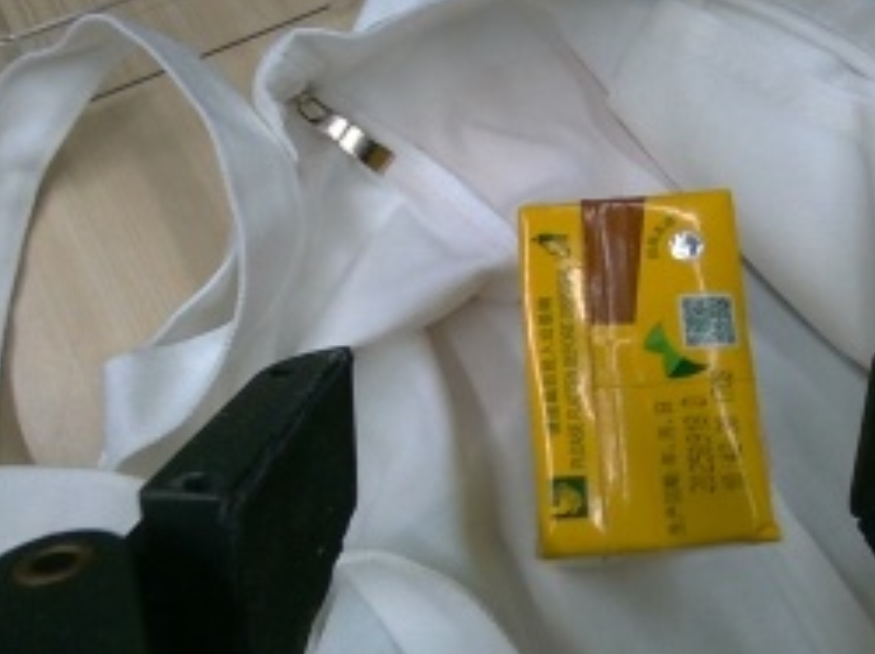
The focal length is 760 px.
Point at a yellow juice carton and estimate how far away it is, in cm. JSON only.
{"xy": [642, 389], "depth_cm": 12.9}
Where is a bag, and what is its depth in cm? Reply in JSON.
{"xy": [715, 54], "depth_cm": 23.2}
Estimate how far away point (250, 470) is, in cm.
7.0
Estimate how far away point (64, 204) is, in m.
0.252
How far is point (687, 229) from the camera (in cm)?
13.8
